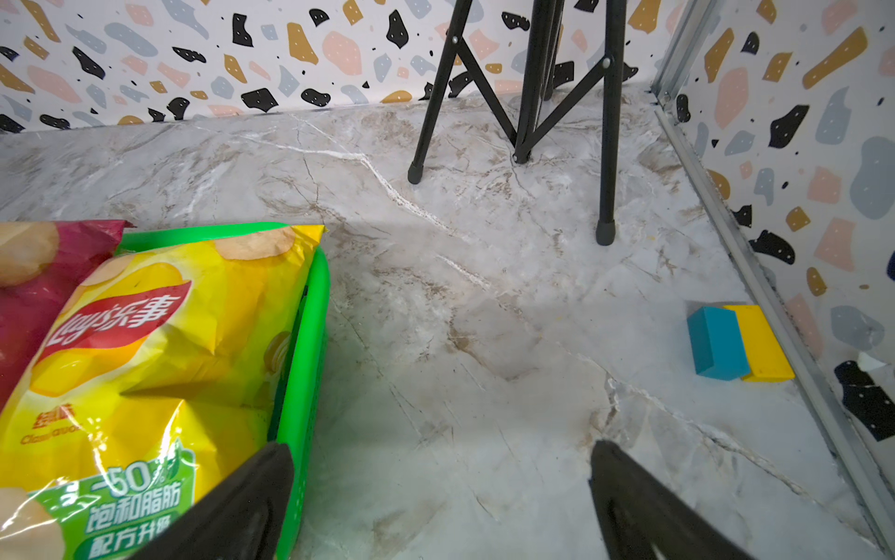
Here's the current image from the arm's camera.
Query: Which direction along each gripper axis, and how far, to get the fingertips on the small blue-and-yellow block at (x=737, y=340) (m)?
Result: Right by 0.235 m, down by 0.066 m and forward by 0.142 m.
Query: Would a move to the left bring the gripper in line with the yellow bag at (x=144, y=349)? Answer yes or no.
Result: Yes.
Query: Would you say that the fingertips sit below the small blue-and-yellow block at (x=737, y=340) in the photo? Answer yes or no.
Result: Yes.
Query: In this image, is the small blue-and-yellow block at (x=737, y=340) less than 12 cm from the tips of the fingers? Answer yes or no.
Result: No.
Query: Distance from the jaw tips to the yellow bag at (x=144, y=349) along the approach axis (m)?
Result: 0.055 m.
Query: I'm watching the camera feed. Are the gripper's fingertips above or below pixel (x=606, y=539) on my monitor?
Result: Above.
